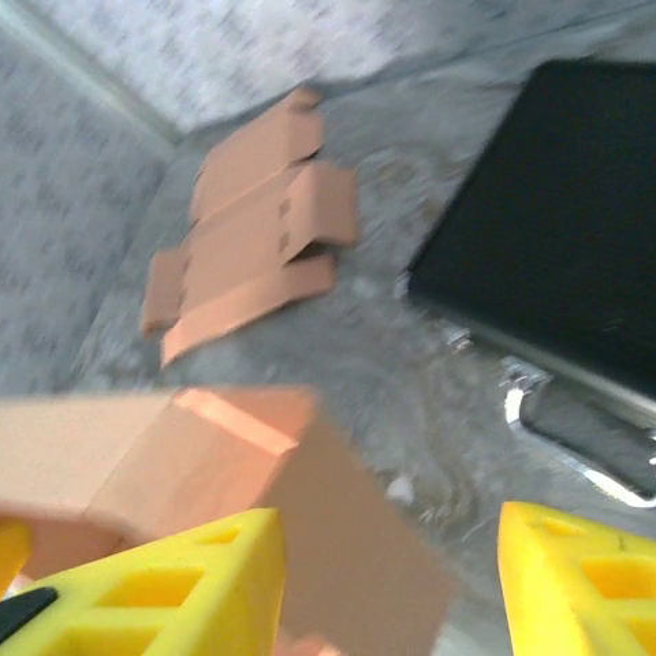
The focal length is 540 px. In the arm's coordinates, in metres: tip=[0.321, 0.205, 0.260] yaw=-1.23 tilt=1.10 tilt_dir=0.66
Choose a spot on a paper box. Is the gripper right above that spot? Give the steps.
Paper box: pixel (108, 474)
Going straight down, the gripper lands at: (613, 605)
Error right in the image ≈ -0.073 m
Error up in the image ≈ 0.019 m
Image right, in the arm's axes = (cos(yaw), sin(yaw)) = (cos(-1.23), sin(-1.23)) = (0.334, -0.942)
Image up, in the arm's axes = (-sin(yaw), cos(yaw)) = (0.942, 0.334)
Move = error right × image right + error up × image up = -0.073 × (0.334, -0.942) + 0.019 × (0.942, 0.334) = (-0.006, 0.075) m
Goal = tip + move = (0.321, 0.205) + (-0.006, 0.075) = (0.315, 0.280) m
Length of the move = √((-0.006)² + 0.075²) = 0.075 m
Lined up (within 0.02 m)? 0.075 ≥ 0.02, so no
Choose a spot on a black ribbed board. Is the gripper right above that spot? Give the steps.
Black ribbed board: pixel (627, 238)
Going straight down, the gripper lands at: (613, 605)
Error right in the image ≈ 0.049 m
Error up in the image ≈ 0.172 m
Image right, in the arm's axes = (cos(yaw), sin(yaw)) = (cos(-1.23), sin(-1.23)) = (0.334, -0.942)
Image up, in the arm's axes = (-sin(yaw), cos(yaw)) = (0.942, 0.334)
Move = error right × image right + error up × image up = 0.049 × (0.334, -0.942) + 0.172 × (0.942, 0.334) = (0.178, 0.011) m
Goal = tip + move = (0.321, 0.205) + (0.178, 0.011) = (0.499, 0.216) m
Length of the move = √(0.178² + 0.011²) = 0.178 m
Lined up (within 0.02 m)? 0.178 ≥ 0.02, so no
